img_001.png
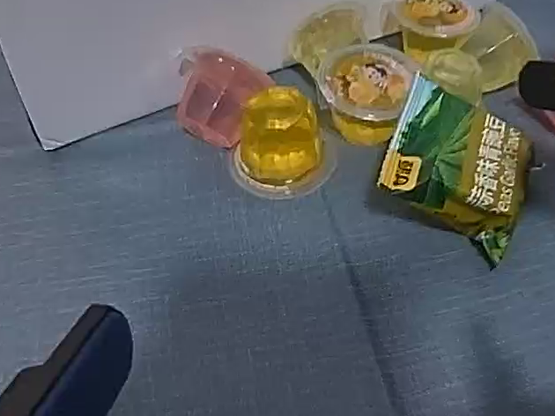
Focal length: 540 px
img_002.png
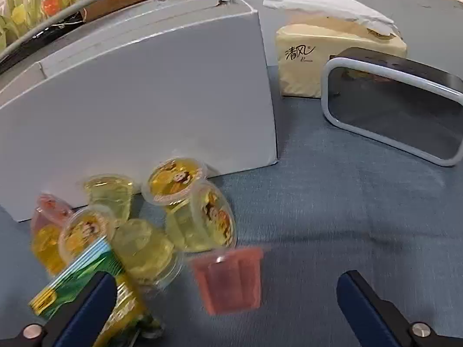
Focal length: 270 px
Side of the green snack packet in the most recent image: left.
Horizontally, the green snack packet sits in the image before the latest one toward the right.
